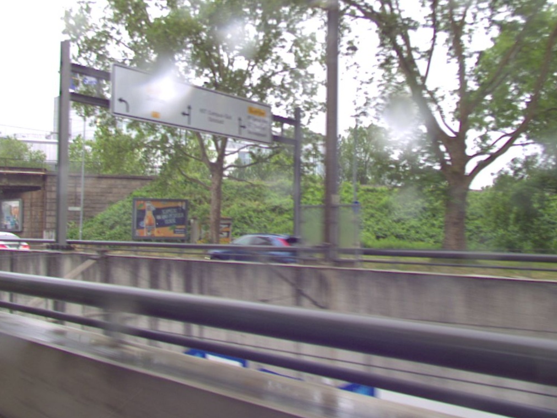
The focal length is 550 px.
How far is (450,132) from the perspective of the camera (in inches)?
958

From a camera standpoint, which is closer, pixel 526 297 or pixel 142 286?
pixel 526 297

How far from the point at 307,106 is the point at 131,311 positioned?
22.7m

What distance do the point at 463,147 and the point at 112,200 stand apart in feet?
108

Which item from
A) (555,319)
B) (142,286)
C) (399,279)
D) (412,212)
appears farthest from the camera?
(412,212)

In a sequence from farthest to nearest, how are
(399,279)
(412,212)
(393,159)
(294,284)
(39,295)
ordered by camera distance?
(412,212) > (393,159) > (39,295) > (294,284) > (399,279)

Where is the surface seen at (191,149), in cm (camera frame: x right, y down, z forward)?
(-644, -425, 4033)

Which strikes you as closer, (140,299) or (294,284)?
(294,284)

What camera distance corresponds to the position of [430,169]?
25.4 meters

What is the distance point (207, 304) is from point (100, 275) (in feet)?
15.7

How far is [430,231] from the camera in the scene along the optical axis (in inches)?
1891

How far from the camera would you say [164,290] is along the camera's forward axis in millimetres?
14772

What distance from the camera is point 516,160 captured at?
1440 inches

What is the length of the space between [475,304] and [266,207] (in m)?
38.4

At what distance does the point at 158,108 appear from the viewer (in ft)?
70.1

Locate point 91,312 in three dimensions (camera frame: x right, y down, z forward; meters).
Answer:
(-5.85, 3.15, 16.97)

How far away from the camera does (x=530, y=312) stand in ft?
29.2

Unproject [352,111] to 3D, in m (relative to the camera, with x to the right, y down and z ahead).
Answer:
(3.77, -4.86, 28.37)

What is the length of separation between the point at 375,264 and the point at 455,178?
14.4m

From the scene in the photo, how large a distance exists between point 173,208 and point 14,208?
60.3 ft

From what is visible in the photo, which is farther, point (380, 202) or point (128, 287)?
point (380, 202)

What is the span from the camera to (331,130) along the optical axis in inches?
456

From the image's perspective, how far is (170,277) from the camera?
47.9 feet
